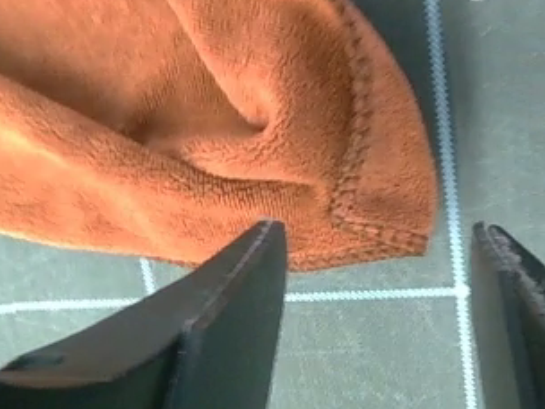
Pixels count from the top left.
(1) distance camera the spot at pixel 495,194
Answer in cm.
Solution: 19.9 centimetres
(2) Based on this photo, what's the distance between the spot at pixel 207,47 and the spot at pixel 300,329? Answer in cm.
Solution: 9.7 centimetres
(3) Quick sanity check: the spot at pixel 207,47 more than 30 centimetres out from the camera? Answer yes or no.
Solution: No
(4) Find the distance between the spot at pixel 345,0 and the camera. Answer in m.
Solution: 0.179 metres
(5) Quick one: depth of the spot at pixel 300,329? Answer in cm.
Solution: 23.5 centimetres
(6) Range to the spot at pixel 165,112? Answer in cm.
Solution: 21.4 centimetres
